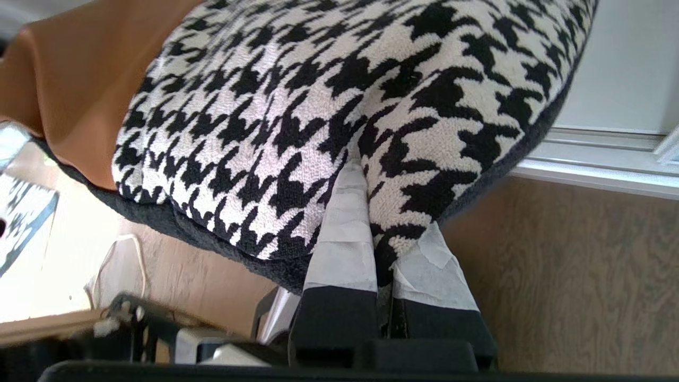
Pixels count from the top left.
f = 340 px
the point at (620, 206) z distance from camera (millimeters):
675
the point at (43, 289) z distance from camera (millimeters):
2062
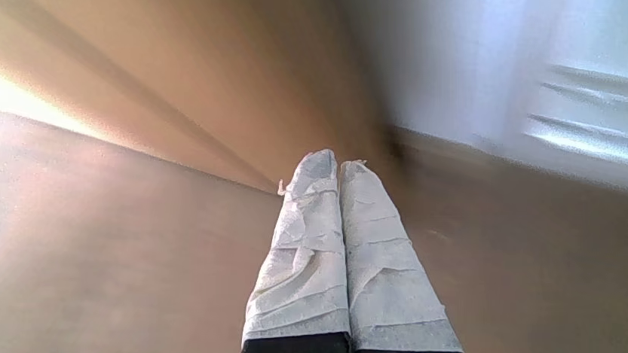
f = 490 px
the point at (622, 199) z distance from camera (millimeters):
608
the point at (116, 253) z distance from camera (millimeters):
781
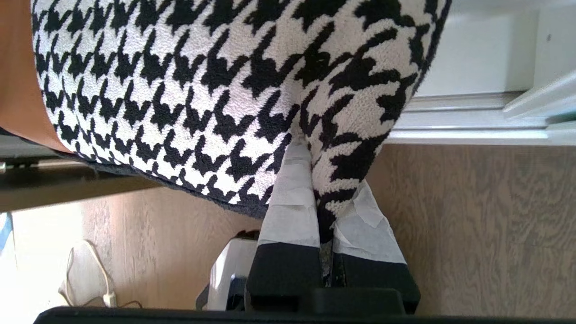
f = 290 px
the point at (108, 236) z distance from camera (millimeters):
1427
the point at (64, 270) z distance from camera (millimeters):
1698
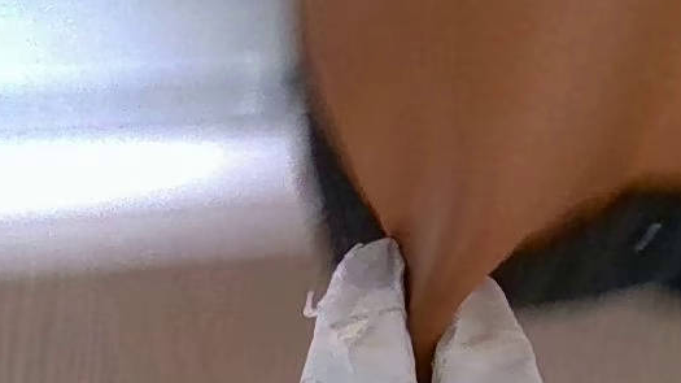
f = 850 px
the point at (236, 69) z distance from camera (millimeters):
235
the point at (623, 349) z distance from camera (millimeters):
319
